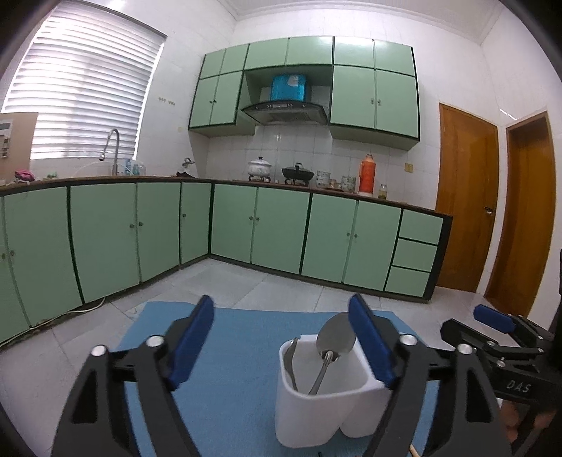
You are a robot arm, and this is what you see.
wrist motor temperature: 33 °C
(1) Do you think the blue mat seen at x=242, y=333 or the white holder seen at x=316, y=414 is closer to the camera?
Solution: the white holder
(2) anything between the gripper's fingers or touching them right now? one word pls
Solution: Nothing
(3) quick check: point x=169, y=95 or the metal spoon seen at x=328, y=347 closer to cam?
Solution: the metal spoon seen at x=328, y=347
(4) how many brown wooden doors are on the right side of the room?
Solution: There are two brown wooden doors.
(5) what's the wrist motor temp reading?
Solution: 33 °C
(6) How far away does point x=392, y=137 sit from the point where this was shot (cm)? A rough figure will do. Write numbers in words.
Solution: one hundred fifty-one centimetres
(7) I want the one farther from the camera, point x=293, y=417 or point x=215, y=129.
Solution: point x=215, y=129
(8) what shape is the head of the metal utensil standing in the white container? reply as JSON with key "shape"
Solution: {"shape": "oval"}
